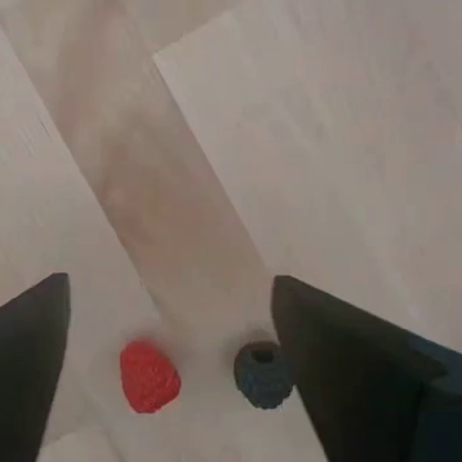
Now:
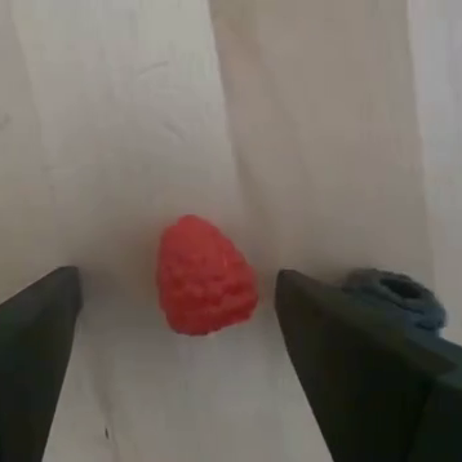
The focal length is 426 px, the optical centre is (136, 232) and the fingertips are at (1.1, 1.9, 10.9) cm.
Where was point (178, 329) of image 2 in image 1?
[138, 410]
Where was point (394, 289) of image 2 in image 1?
[257, 359]
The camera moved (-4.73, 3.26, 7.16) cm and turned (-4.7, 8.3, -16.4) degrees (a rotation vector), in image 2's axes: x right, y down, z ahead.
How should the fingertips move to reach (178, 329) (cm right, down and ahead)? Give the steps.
Match in image 1: (138, 410)
Lens distortion: small
Without the rotation = (138, 410) rotated by (4.7, -8.3, 16.4) degrees = (32, 358)
Shift in x = 32 - 178 = -146 px
Pixels from centre = 32 - 136 = -104 px
Depth = (focal length * move right - pixels from centre * move ahead) / shift = (426 * (-4.73) - (-104) * 7.16) / (-146) = (-2014.98 - (-744.64)) / (-146) = -1270.34 / (-146) = 8.7 cm
Right of the camera = (x - centre x) * depth / focal length = (178 - 136) * 8.7 / 426 = 0.9 cm
Down from the camera = (y - centre y) * depth / focal length = (329 - 232) * 8.7 / 426 = 2.0 cm
From the fingertips = (right, down, depth) - fingertips = (0.9, 2.0, 8.7) - (1.1, 1.9, 10.9) = (-0.2, 0.1, -2.2) cm
Between the fingers? yes
